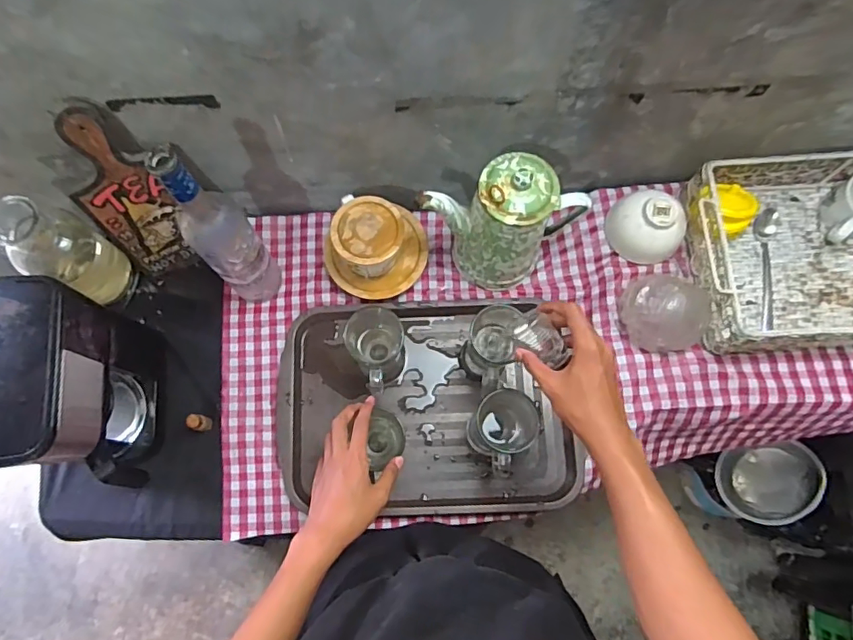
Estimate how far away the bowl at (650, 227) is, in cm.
75.1
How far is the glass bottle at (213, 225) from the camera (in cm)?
66.0
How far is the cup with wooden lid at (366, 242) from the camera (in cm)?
75.2
